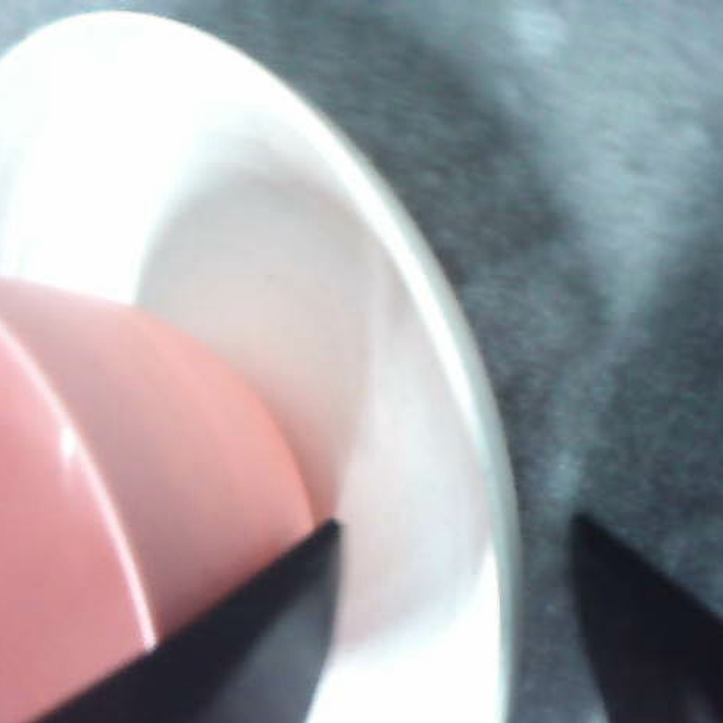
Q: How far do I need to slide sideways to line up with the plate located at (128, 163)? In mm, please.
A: Left by 70 millimetres.
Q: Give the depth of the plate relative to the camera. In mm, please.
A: 149 millimetres.
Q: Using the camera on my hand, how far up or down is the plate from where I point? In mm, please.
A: Up by 59 millimetres.
